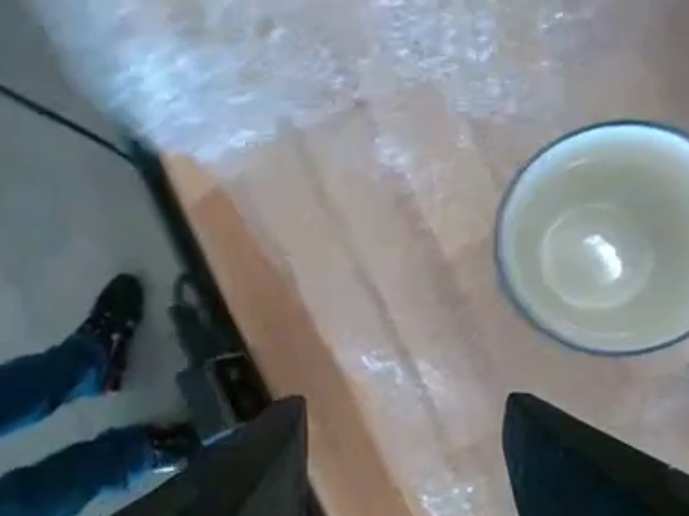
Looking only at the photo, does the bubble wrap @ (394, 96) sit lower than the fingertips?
no
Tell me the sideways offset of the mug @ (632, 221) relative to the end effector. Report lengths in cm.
right 13.1 centimeters
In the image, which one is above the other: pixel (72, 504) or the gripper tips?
the gripper tips
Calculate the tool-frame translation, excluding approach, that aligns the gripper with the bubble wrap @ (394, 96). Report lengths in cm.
right 1.0 centimeters, then up 6.0 centimeters
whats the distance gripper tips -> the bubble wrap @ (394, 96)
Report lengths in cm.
around 27.6 centimeters
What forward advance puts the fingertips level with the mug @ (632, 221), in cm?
around 20.6 centimeters
